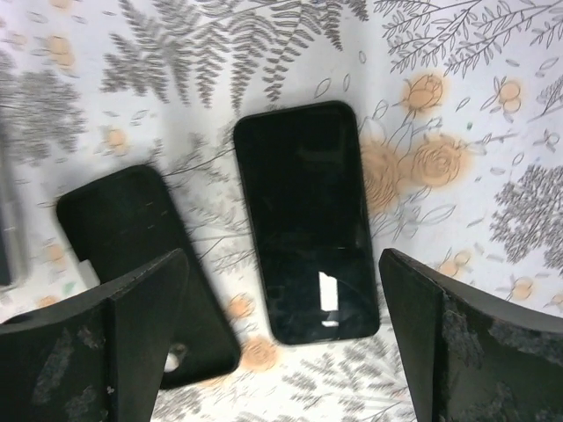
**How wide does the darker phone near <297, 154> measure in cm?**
Approximately 6.8 centimeters

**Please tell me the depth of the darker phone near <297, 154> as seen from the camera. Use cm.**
Approximately 19.6 centimeters

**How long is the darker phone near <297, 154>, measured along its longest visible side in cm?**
Approximately 14.5 centimeters

